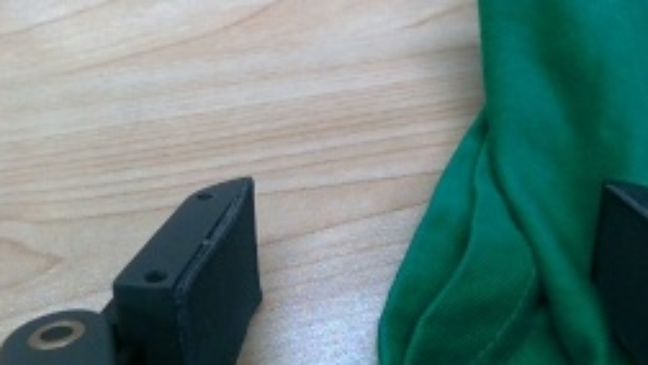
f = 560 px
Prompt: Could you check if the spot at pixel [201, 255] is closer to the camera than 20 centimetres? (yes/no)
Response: Yes

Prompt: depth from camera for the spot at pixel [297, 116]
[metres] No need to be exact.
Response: 0.13 metres

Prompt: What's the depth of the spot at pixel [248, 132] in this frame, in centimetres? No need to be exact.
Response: 13 centimetres

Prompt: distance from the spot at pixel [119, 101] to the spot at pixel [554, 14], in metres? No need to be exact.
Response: 0.10 metres

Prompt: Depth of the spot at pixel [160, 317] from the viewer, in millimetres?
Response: 65 millimetres

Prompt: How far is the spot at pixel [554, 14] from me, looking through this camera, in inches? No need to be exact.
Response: 4 inches

